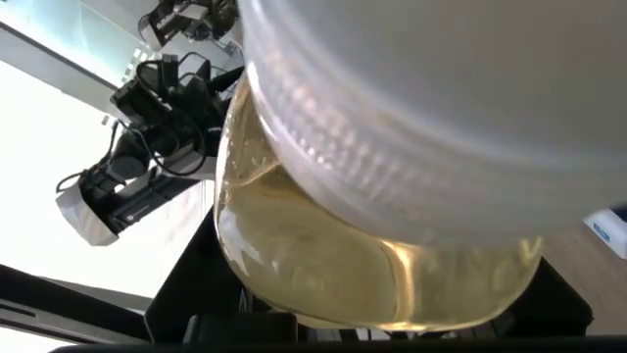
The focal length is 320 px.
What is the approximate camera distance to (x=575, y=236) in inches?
13.34

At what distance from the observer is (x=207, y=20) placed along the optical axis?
153.2cm

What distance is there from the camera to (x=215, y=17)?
1.550 meters

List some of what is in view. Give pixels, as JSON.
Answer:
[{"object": "bottle", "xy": [393, 226]}]

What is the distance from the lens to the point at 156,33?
149.8cm
